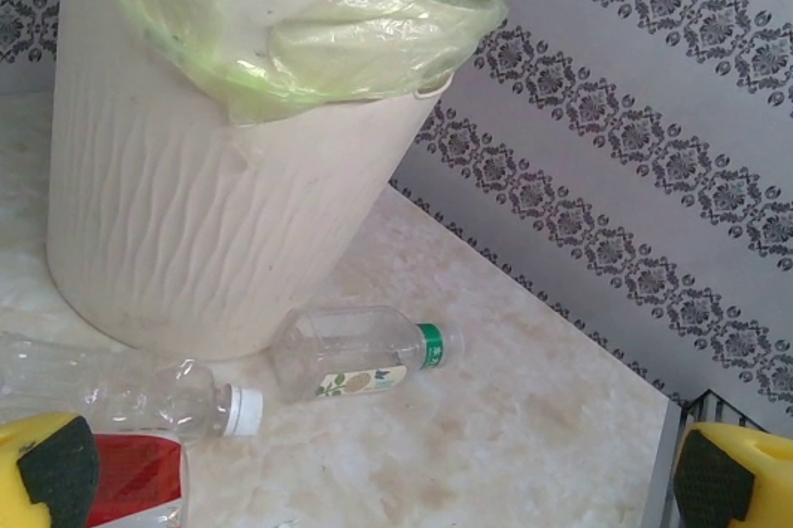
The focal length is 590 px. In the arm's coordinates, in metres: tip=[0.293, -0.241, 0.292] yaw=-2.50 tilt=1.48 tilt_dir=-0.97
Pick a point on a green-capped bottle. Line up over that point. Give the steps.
Green-capped bottle: at (361, 354)
Going straight down, the gripper lands: below the picture
Gap right in the picture ≈ 0.079 m
Gap up in the picture ≈ 0.263 m
Picture right, in the arm's axes = (cos(yaw), sin(yaw)) = (cos(-2.50), sin(-2.50)) = (-0.801, -0.598)
Picture up, in the arm's axes = (-sin(yaw), cos(yaw)) = (0.598, -0.801)
Move = gap right × picture right + gap up × picture up = 0.079 × (-0.801, -0.598) + 0.263 × (0.598, -0.801) = (0.094, -0.258) m
New position = tip + move = (0.293, -0.241) + (0.094, -0.258) = (0.387, -0.499) m
Length of the move = √(0.094² + (-0.258)²) = 0.275 m
Lined up before the move (within 0.02 m)? 0.275 ≥ 0.02, so no
